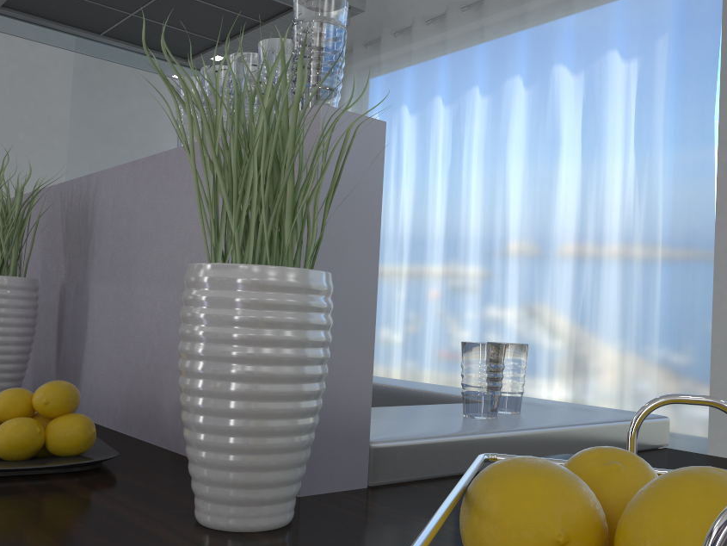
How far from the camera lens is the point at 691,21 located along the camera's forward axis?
3.64 meters

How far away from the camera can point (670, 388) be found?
11.8ft

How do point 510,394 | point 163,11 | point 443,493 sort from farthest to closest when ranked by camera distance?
point 163,11, point 510,394, point 443,493

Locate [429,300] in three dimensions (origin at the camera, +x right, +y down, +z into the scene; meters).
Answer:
(0.43, 0.18, 4.94)

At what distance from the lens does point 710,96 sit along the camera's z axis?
3.57 meters

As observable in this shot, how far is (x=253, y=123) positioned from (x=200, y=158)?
0.41 metres

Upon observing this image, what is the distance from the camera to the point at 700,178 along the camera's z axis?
3.56m

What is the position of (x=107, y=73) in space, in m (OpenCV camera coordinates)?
(-1.68, -1.31, 5.08)

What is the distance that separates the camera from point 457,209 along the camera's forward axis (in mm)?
4795

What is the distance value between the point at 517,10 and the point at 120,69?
261 centimetres

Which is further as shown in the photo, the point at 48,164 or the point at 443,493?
the point at 48,164

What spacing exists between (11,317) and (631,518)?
133cm

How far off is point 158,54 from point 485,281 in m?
2.34

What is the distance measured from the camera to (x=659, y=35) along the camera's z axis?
383 cm

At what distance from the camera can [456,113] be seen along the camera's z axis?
4.83 metres

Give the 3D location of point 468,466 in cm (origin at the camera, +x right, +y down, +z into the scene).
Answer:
(14, 26, 103)

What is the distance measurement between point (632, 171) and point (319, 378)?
346 cm

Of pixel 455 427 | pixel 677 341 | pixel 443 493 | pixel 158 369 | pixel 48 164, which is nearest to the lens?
pixel 443 493

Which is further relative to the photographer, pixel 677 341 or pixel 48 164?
pixel 48 164

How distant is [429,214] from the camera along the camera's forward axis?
5.00 m

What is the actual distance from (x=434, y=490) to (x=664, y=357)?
306 cm

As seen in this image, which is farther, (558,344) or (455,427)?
(558,344)

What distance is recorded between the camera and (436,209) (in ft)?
16.3
